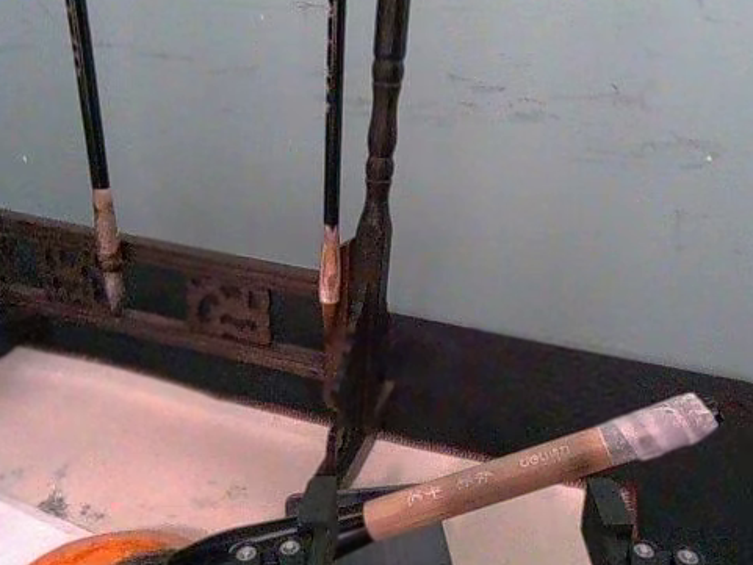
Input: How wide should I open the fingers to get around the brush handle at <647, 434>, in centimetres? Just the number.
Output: 1.2
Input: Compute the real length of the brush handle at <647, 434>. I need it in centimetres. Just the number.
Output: 11.4
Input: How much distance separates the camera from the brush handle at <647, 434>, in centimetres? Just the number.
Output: 18.6
